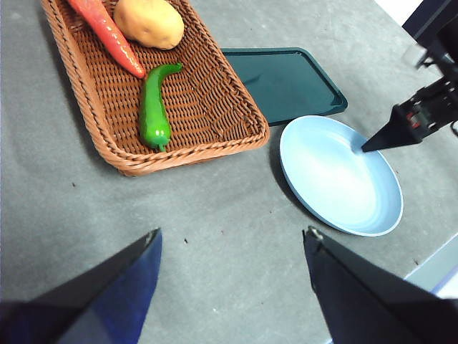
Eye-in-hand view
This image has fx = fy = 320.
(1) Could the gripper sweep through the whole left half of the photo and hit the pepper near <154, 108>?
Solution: yes
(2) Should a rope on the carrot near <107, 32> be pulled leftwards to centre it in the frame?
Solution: no
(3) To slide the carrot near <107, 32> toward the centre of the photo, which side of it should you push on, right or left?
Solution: left
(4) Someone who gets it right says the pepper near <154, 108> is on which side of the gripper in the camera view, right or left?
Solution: left
